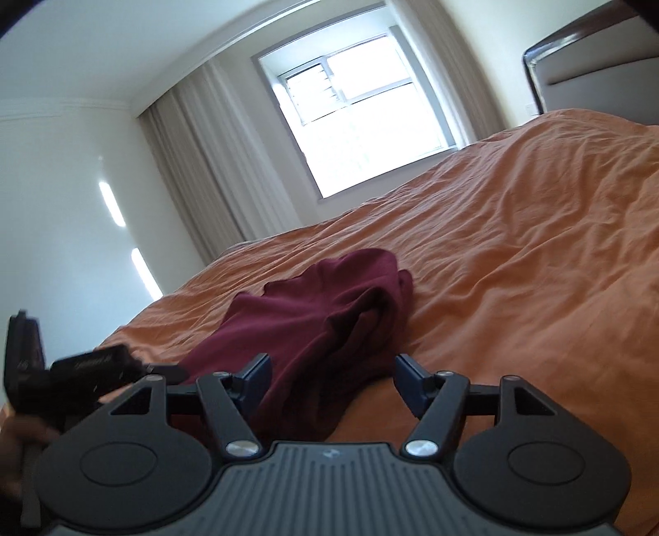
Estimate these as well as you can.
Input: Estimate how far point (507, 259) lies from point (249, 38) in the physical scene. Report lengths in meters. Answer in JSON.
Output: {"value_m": 3.26}
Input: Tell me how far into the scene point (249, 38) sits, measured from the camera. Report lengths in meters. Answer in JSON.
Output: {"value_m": 2.19}
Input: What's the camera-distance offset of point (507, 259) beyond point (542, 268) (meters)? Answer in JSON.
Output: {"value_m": 0.05}
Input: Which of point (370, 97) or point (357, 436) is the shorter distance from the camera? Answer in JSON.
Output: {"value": "point (357, 436)"}
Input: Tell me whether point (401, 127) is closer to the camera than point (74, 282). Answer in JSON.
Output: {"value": false}
